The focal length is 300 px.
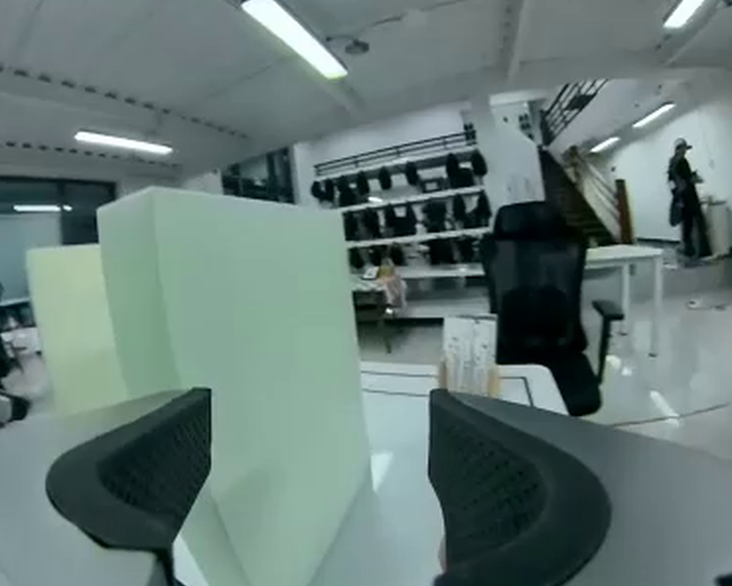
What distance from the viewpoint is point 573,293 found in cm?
126.7

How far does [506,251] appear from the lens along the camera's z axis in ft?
4.584

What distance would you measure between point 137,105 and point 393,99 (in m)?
3.147

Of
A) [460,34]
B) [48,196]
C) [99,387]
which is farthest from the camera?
[48,196]

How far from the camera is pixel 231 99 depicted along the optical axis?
2.775m

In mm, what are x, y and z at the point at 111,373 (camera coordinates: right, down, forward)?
(-321, 118, 305)

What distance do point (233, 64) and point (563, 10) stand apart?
3155 millimetres

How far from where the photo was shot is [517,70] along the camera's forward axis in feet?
9.166

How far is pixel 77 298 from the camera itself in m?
0.267

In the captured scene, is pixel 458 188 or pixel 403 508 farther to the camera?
pixel 458 188

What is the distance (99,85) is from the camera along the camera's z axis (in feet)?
5.746

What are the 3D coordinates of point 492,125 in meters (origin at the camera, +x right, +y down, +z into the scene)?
(1.544, -1.906, 3.089)

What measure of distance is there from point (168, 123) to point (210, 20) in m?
1.848

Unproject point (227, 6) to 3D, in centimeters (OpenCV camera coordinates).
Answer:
(-82.1, -178.0, 122.4)

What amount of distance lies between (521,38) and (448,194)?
1658 mm

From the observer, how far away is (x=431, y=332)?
10.474 feet

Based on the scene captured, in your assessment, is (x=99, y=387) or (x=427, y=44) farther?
(x=427, y=44)

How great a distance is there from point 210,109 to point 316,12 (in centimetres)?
193.2

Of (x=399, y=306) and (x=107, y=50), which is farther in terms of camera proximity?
(x=399, y=306)

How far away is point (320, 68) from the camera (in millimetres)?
2005

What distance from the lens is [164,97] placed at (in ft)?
7.664

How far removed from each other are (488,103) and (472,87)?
0.893ft

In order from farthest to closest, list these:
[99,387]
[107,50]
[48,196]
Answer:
1. [48,196]
2. [107,50]
3. [99,387]
